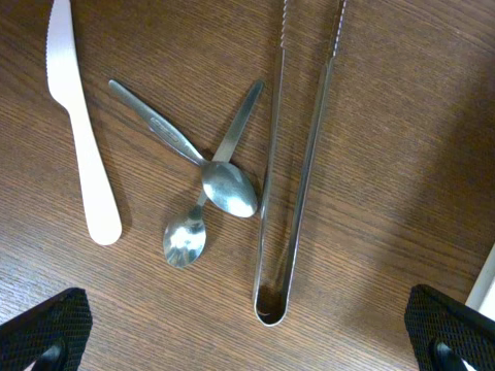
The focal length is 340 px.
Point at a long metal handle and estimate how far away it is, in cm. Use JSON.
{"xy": [161, 127], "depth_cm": 22.9}
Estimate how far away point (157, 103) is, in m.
0.231
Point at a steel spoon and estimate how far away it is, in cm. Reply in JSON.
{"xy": [227, 184], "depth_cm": 22.0}
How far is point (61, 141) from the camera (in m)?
0.228
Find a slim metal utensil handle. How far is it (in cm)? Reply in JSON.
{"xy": [271, 317], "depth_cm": 23.0}
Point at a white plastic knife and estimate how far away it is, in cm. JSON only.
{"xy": [65, 86], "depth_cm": 22.6}
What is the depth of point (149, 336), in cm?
22.6
